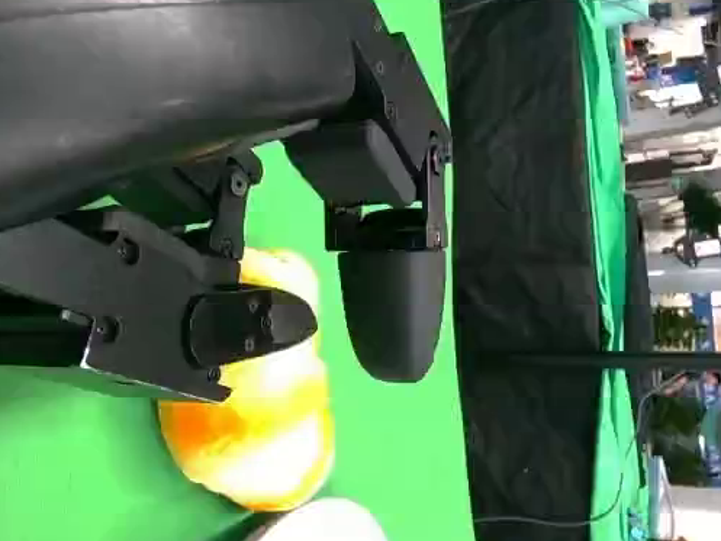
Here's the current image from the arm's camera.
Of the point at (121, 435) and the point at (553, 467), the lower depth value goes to the point at (121, 435).
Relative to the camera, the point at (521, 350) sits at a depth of 83 centimeters.
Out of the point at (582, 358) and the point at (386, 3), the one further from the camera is the point at (582, 358).
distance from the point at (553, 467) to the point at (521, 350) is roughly 17 centimeters
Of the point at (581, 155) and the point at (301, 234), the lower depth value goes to the point at (301, 234).
